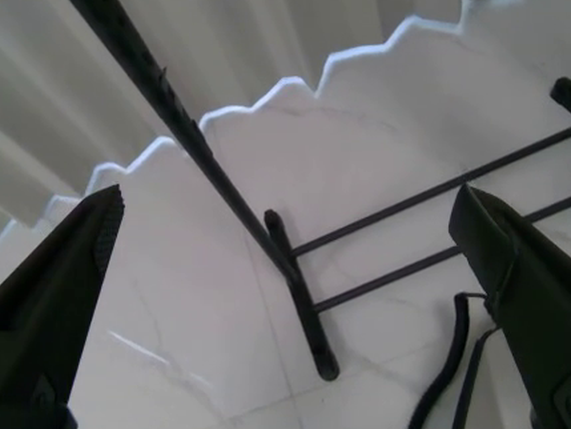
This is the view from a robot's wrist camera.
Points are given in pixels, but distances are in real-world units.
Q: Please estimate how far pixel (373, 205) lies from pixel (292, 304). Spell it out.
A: twenty-nine centimetres
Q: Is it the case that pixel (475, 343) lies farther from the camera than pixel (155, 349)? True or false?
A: false
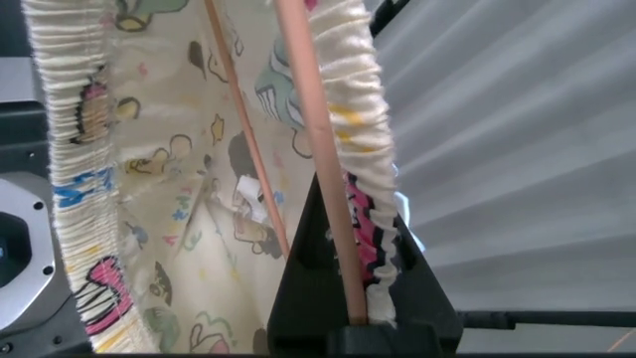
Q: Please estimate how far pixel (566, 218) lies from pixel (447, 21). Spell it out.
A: eighty-eight centimetres
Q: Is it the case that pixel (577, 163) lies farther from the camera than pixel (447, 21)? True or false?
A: false
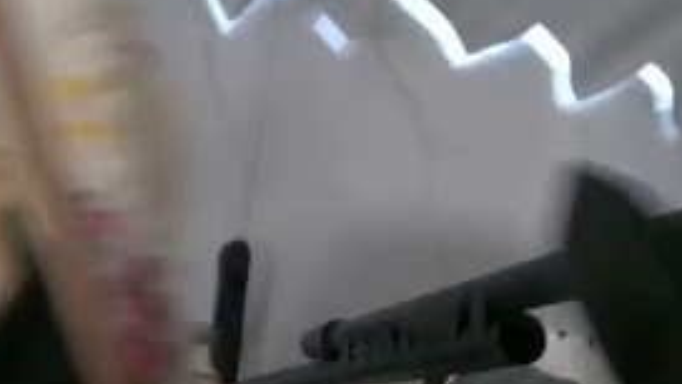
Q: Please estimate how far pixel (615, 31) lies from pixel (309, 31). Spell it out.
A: forty-five centimetres
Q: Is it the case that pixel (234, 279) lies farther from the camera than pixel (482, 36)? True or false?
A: false
